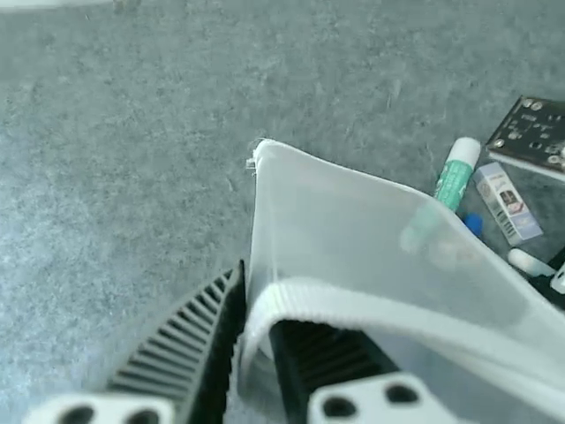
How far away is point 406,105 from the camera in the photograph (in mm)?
347

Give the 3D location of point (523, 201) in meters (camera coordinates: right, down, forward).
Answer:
(0.172, -0.008, 0.287)

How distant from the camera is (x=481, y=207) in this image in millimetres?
305

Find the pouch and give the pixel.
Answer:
(353, 230)

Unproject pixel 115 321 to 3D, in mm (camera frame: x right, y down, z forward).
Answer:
(-125, 81, 298)

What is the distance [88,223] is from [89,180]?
0.041 meters

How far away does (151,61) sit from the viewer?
399mm

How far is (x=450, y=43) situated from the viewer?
14.63 inches

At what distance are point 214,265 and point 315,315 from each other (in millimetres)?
225

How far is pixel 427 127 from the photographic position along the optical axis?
1.097 ft

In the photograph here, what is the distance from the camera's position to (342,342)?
91 millimetres

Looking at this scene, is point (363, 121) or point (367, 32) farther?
point (367, 32)

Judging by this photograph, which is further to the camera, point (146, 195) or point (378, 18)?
point (378, 18)

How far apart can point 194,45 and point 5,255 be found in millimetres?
258

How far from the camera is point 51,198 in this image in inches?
13.71

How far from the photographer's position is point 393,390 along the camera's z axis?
7.3 cm

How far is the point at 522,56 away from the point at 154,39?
35.2 cm
